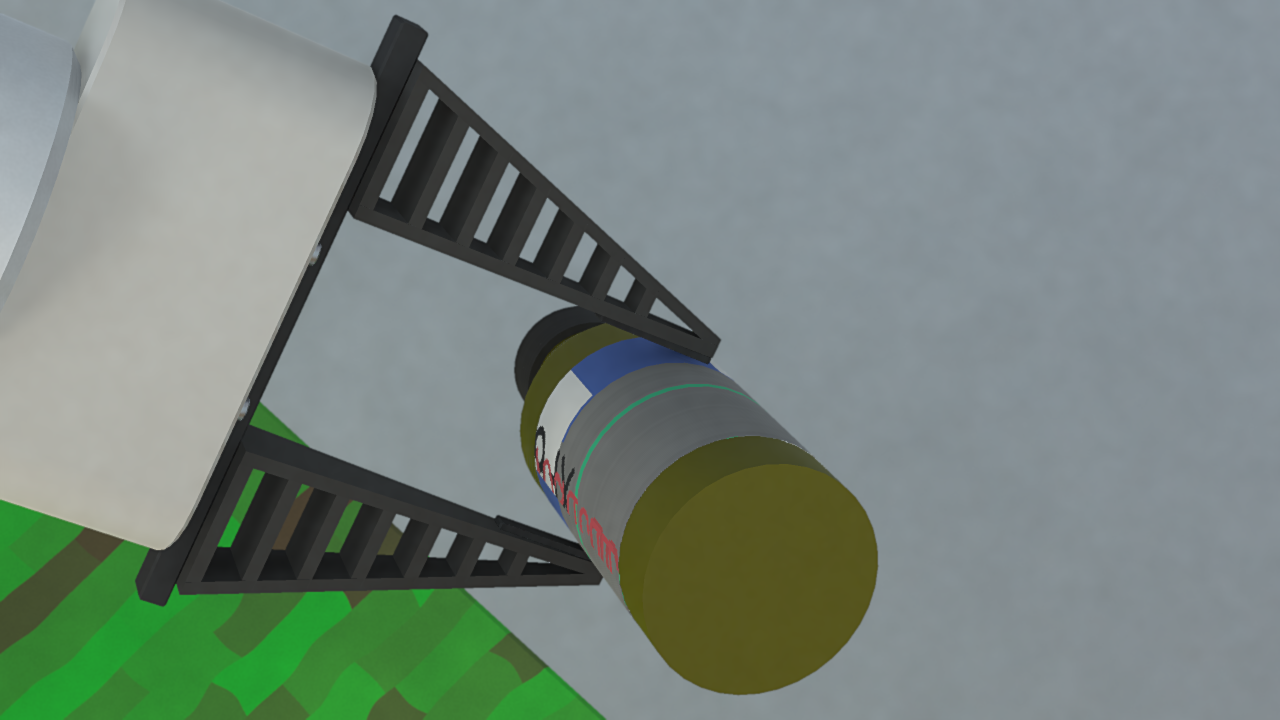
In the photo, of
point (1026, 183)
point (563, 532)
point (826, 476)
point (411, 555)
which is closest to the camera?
point (826, 476)

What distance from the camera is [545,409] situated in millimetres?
474

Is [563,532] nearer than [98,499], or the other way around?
[98,499]

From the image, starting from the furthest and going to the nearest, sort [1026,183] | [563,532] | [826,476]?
[1026,183] > [563,532] > [826,476]

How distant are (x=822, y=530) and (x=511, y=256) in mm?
84

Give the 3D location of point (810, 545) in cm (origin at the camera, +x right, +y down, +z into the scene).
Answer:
(3.3, 3.5, 41.7)

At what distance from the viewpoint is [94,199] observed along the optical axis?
40.1cm

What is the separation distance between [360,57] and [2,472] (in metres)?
1.37

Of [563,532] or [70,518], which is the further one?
[563,532]

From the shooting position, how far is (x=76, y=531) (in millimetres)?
818

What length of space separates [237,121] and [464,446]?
4.029 feet

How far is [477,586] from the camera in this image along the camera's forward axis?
0.47 m

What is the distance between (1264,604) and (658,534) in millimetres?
1261

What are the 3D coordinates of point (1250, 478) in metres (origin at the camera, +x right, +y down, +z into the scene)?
(0.451, 0.087, 1.613)

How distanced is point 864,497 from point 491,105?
0.43 metres

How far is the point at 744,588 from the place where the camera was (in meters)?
0.42

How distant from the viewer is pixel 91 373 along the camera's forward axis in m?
0.41

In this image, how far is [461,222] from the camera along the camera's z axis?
43.7 cm

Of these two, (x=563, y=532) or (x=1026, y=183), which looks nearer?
(x=563, y=532)

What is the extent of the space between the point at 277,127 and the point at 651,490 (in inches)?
3.86

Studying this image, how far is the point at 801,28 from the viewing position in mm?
1759

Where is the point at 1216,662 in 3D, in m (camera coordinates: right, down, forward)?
(0.412, 0.216, 1.562)

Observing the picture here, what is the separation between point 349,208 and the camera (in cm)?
43.0
